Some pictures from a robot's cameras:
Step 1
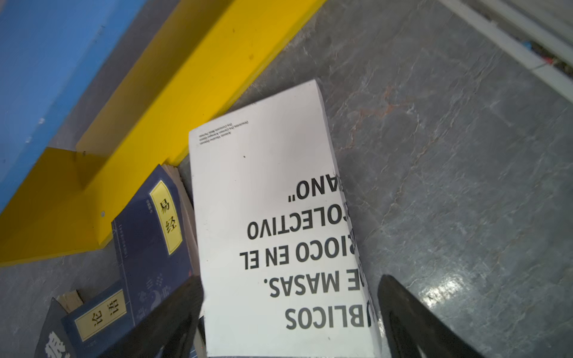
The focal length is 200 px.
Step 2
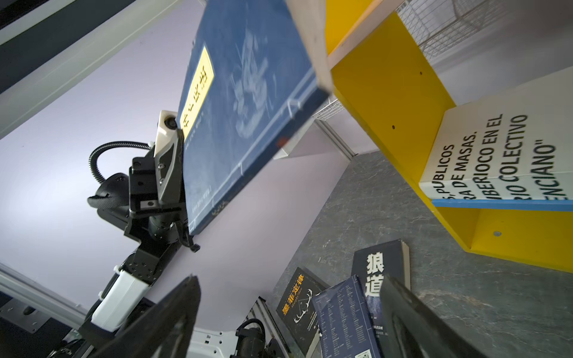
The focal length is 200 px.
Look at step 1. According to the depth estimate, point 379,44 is 0.21 meters from the camera.
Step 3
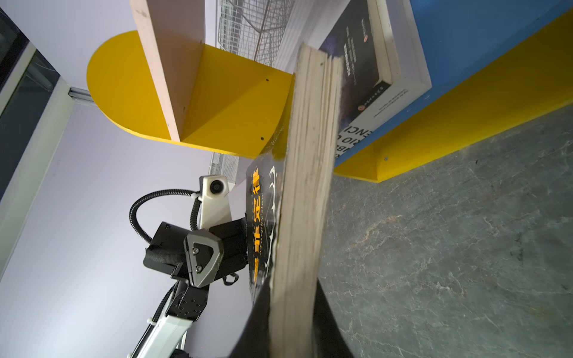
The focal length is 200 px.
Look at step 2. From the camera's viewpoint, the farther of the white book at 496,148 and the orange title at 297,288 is the orange title.
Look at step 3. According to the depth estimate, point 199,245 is 0.25 meters from the camera.
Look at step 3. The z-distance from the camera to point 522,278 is 0.22 meters.
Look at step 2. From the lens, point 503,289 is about 0.30 meters away.
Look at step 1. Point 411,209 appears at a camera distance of 0.19 meters.
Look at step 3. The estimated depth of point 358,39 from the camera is 0.24 meters.
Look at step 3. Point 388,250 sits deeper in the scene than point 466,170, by 0.11 meters.
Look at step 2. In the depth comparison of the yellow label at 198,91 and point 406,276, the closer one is the yellow label at 198,91.
